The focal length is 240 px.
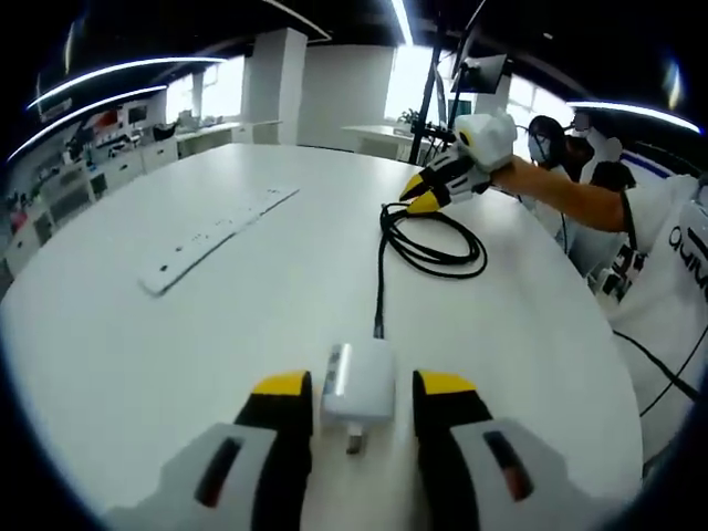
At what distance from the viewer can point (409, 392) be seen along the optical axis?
133 mm

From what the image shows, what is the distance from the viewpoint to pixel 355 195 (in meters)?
0.40

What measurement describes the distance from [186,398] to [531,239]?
1.816 ft

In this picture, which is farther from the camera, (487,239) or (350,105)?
(350,105)

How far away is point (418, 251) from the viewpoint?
10.63 inches

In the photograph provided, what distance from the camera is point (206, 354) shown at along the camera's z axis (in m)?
0.13

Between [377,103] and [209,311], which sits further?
[377,103]

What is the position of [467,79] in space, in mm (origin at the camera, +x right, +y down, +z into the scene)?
(768, -1310, 1116)

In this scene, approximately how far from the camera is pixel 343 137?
431.4 centimetres

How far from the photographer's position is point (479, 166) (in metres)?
0.27

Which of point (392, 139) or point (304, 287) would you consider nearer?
point (304, 287)

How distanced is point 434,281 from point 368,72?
4975 mm

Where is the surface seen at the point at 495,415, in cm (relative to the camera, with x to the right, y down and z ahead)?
(9.6, 10.6, 11.7)

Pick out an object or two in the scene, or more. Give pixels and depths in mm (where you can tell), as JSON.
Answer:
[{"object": "white charger adapter", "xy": [360, 379], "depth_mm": 93}, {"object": "long white power strip", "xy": [216, 230], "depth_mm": 254}, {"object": "table", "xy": [166, 355]}, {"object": "black Type-C cable", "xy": [430, 235]}]

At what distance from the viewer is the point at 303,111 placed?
4094 millimetres

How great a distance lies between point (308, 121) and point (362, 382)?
526.7 cm

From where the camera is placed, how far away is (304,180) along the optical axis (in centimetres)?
43.3

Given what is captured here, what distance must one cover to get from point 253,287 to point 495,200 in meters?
0.62
